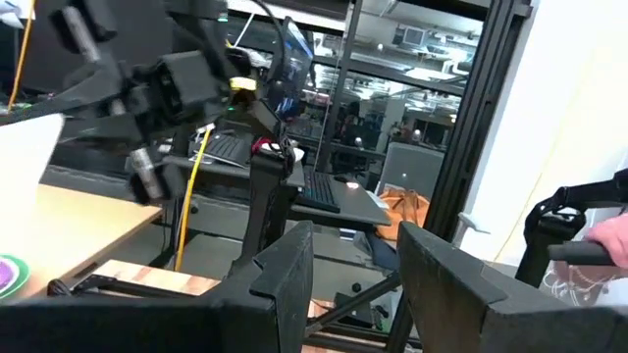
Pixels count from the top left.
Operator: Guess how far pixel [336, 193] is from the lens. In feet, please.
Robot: 4.1 feet
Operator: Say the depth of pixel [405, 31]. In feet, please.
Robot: 9.9 feet
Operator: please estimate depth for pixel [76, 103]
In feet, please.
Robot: 0.8 feet
